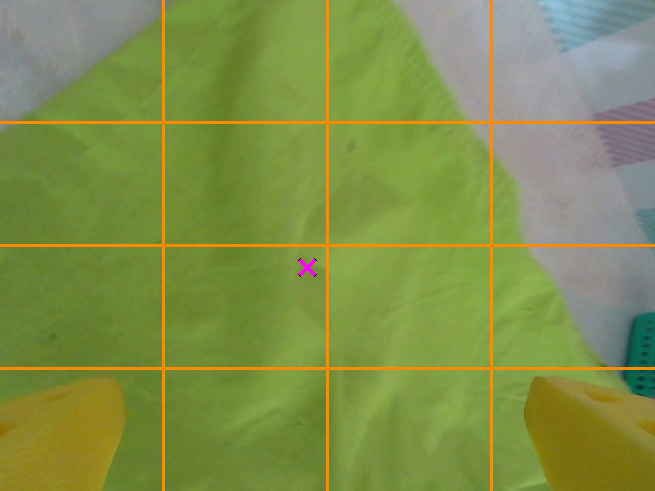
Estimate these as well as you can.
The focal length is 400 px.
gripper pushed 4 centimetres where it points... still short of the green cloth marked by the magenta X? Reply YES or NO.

YES.

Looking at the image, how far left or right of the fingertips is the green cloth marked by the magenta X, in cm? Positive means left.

0.7

